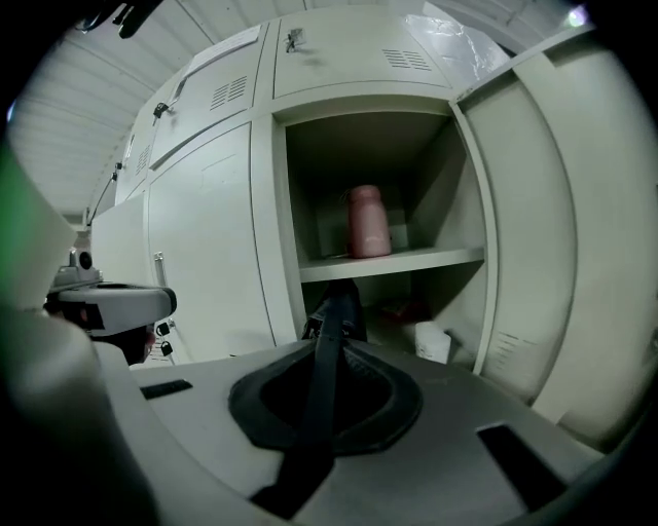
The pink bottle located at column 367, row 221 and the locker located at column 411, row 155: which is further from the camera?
The locker
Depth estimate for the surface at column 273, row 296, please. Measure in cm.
Approximately 16.7 centimetres
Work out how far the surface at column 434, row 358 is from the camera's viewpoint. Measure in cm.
Approximately 19.0 centimetres
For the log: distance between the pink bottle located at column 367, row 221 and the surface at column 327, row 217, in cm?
Approximately 31.3 centimetres
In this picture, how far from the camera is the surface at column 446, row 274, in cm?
Approximately 30.9 centimetres
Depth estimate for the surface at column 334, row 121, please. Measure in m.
Approximately 0.182 metres
